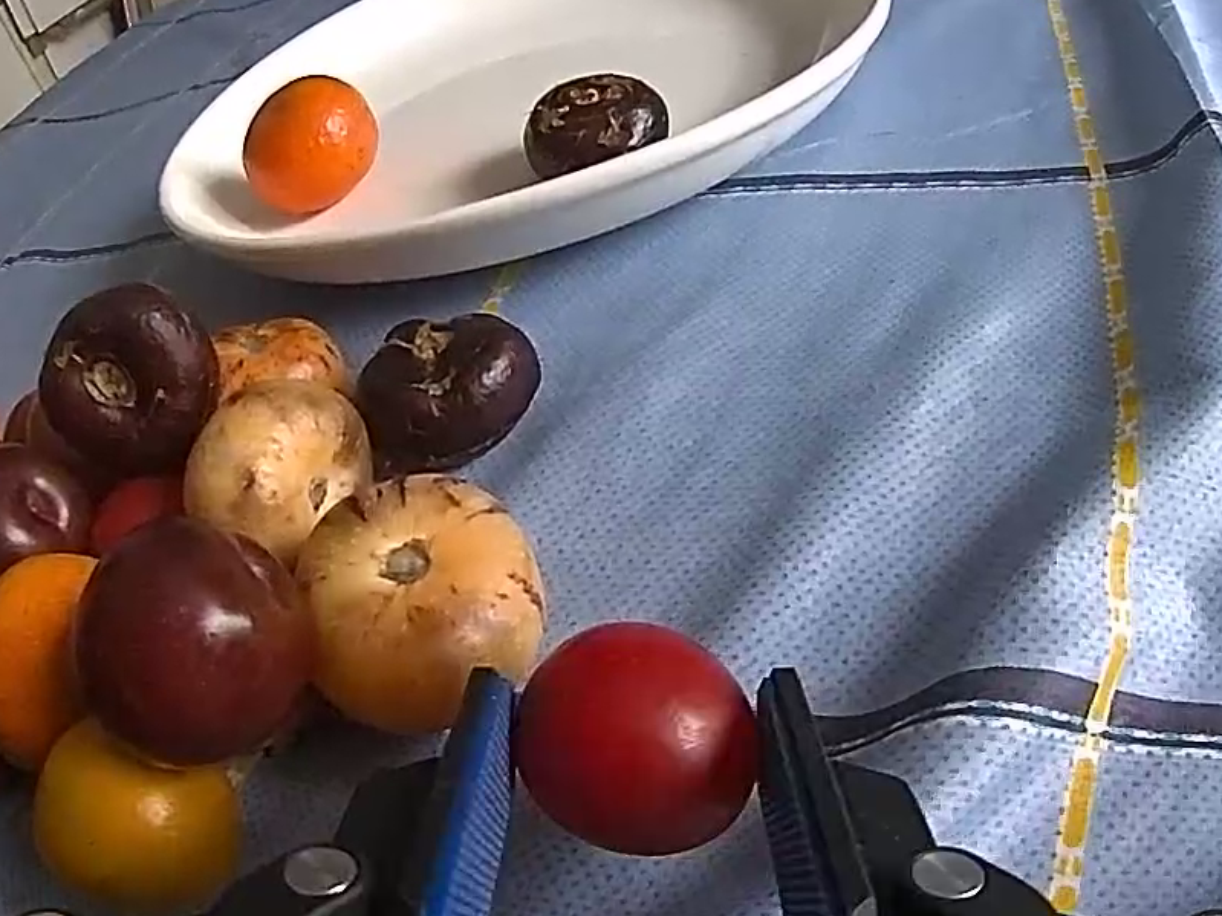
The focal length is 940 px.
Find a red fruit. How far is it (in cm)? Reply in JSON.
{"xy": [635, 737], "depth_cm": 11.1}
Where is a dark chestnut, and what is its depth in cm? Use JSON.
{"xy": [601, 116], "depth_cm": 24.5}
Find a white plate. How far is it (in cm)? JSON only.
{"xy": [747, 19], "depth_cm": 32.6}
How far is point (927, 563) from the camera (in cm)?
16.2
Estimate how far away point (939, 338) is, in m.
0.198
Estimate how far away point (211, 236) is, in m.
0.240
